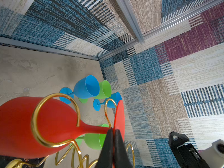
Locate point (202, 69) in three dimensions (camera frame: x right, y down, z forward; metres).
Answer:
(0.535, -0.081, 0.544)

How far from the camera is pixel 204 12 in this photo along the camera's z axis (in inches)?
20.28

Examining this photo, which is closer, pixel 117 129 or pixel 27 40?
pixel 117 129

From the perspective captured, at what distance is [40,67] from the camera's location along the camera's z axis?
387mm

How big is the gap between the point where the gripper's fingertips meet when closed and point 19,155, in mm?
120

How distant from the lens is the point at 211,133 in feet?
1.832

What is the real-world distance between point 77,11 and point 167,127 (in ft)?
2.664

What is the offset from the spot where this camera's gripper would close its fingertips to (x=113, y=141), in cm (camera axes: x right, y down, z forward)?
(0.0, -0.4, -1.7)

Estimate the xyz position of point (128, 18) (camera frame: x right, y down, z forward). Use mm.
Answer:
(64, -230, 347)

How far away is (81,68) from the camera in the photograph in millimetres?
592

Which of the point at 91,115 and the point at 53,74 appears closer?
the point at 53,74

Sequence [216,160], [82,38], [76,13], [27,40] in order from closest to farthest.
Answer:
[216,160]
[76,13]
[27,40]
[82,38]

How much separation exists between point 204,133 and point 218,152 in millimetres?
447

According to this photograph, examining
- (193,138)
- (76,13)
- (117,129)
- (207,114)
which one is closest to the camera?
(117,129)

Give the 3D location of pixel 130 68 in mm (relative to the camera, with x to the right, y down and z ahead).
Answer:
(149, -116, 744)

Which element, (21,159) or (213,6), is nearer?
(21,159)

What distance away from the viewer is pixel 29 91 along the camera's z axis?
0.337 meters

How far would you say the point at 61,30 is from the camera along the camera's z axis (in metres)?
0.394

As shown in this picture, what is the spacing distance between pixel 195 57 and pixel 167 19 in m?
0.274

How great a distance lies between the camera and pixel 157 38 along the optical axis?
2.082 ft

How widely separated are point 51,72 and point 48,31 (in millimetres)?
157

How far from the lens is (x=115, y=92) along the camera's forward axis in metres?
0.834

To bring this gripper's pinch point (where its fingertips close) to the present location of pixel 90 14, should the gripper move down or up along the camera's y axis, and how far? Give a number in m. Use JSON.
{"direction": "up", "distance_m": 0.301}

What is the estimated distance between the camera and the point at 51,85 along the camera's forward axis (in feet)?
1.338

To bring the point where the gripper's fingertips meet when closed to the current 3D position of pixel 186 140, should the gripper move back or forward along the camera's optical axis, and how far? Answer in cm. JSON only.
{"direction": "forward", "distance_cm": 21.0}

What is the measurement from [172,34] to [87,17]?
1.777 feet

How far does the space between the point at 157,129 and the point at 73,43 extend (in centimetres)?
78.3
